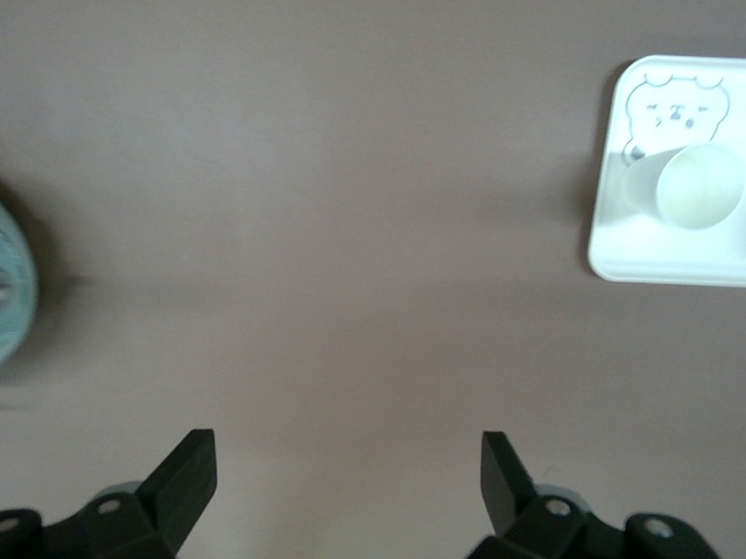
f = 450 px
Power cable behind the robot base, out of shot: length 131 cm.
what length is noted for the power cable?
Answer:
131 cm
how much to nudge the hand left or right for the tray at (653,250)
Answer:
304 millimeters right.
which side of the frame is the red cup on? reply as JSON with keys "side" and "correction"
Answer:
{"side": "right", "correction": "the cup is white, not red"}
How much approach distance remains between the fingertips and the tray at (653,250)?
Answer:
About 321 millimeters.
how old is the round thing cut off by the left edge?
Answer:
Can't tell its age from a photo.
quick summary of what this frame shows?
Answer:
Two black gripper fingers over a plain greyish-brown surface, with a white cup on a white tray with a cartoon animal face at the upper right and part of a round teal object at the left edge.
